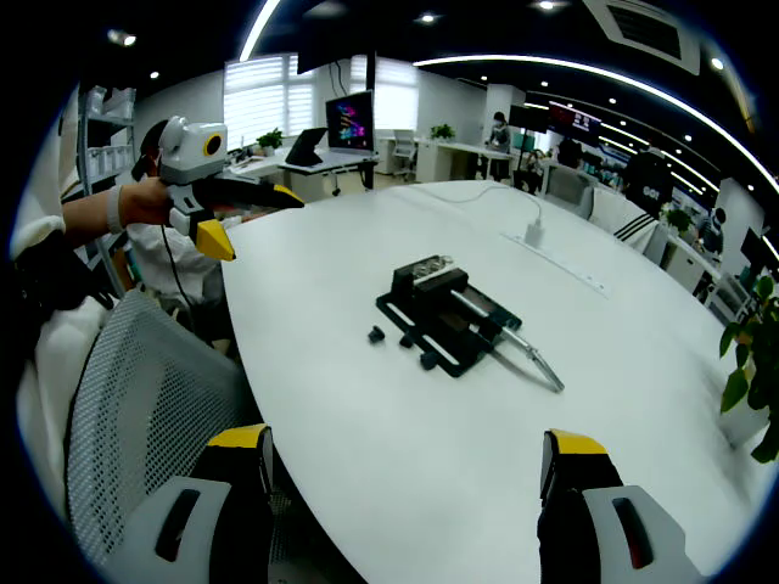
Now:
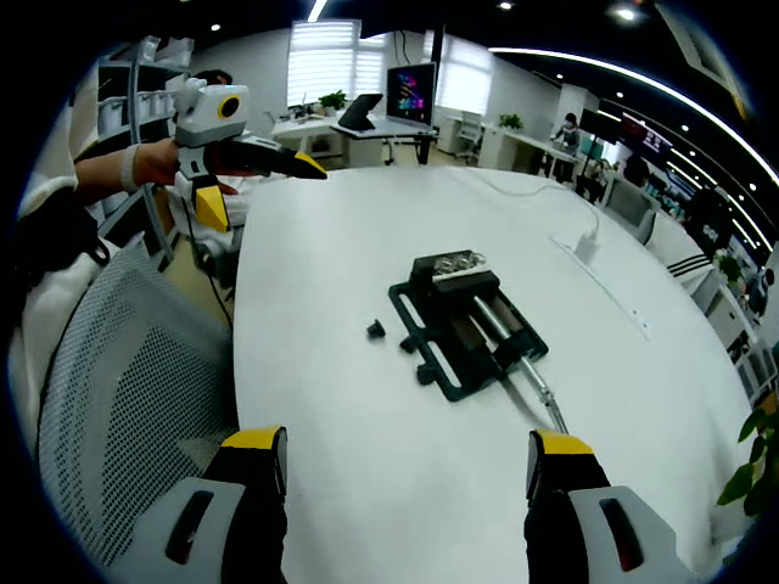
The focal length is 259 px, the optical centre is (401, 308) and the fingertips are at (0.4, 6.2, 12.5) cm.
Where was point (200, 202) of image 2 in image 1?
[202, 235]
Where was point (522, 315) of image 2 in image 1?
[492, 299]
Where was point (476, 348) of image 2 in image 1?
[463, 330]
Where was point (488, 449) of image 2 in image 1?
[496, 407]
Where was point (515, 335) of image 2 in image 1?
[492, 313]
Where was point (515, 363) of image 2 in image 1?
[498, 334]
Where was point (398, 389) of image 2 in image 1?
[406, 379]
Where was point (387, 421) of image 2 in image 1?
[407, 405]
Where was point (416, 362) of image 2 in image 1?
[416, 353]
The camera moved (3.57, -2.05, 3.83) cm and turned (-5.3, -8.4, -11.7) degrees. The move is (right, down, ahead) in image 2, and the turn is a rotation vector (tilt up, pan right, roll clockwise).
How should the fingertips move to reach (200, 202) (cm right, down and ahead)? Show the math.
Same point in image 1: (202, 235)
Lens distortion: too large to triangulate
Estimated depth ≈ 14.7 cm
Right of the camera ≈ -16.2 cm
Down from the camera ≈ -8.6 cm
Offset = (right, down, depth) − fingertips = (-16.2, -8.6, 14.7) − (0.4, 6.2, 12.5) = (-16.6, -14.8, 2.2) cm
Is that point where the fingertips would close? no
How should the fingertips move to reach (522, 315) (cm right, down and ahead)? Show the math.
Same point in image 1: (492, 299)
Lens distortion: too large to triangulate
Estimated depth ≈ 29.2 cm
Right of the camera ≈ 14.8 cm
Down from the camera ≈ 0.8 cm
Offset = (right, down, depth) − fingertips = (14.8, 0.8, 29.2) − (0.4, 6.2, 12.5) = (14.4, -5.4, 16.7) cm
Is that point where the fingertips would close? no
